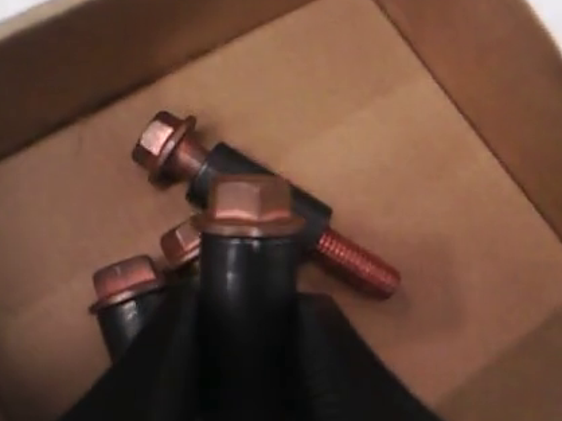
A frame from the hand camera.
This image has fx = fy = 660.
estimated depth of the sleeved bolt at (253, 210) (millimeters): 109
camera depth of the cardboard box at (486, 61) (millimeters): 166
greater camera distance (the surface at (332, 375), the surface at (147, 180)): surface at (147, 180)
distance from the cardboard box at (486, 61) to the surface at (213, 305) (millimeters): 99
